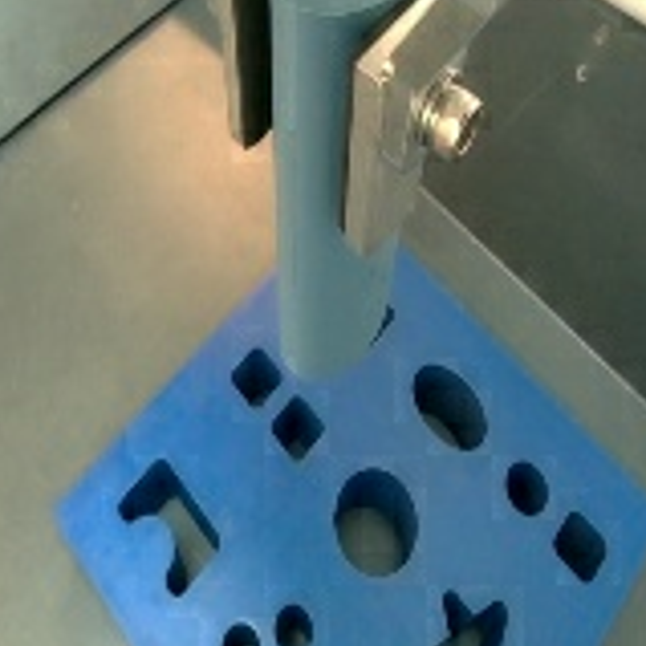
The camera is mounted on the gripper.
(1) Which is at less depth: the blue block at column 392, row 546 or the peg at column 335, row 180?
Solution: the peg
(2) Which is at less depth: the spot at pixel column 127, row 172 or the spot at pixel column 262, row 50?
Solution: the spot at pixel column 262, row 50
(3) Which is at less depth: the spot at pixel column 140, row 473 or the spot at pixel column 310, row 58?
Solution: the spot at pixel column 310, row 58
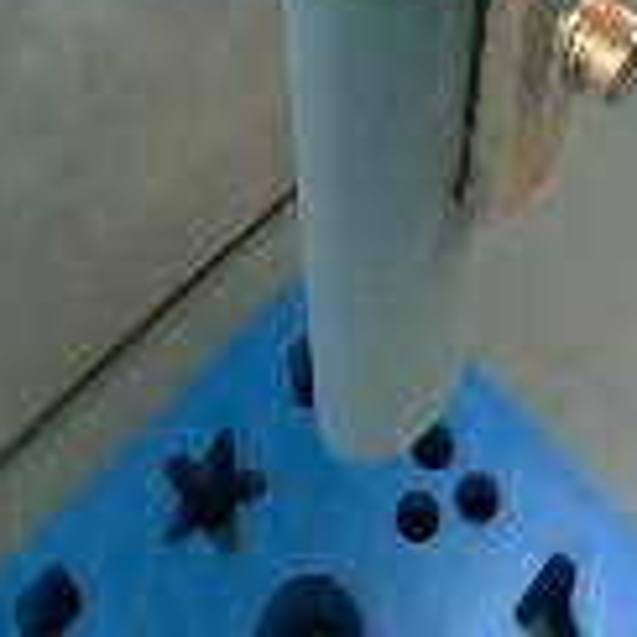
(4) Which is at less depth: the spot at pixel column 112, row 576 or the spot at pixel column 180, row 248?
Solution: the spot at pixel column 112, row 576
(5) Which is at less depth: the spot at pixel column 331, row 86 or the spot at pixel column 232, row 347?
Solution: the spot at pixel column 331, row 86
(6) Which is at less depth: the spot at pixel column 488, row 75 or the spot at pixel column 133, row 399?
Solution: the spot at pixel column 488, row 75
